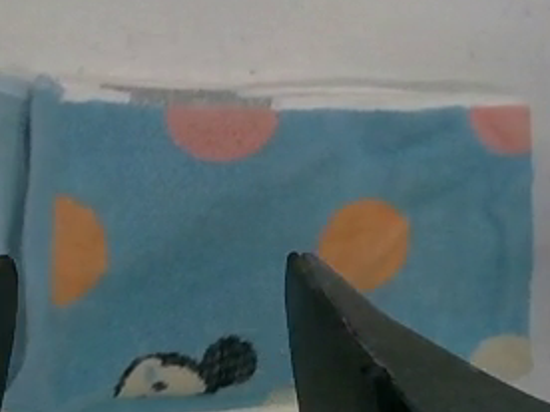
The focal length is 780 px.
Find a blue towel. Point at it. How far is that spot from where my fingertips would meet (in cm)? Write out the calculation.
Where the fingertips would meet: pixel (153, 264), depth ≈ 14.8 cm
Blue towel: pixel (150, 209), depth ≈ 30.4 cm
Ahead = object depth - fingertip depth = 30.4 - 14.8 = 15.6 cm
Right of the fingertips ≈ -1.0 cm
Down from the fingertips ≈ 0.5 cm
Total distance = sqrt(ahead^2 + right^2 + down^2) = sqrt(15.6^2 + (-1.0)^2 + 0.5^2) = 15.6 cm
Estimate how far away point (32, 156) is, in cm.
30.0
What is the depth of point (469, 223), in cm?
34.1
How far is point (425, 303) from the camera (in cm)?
33.3
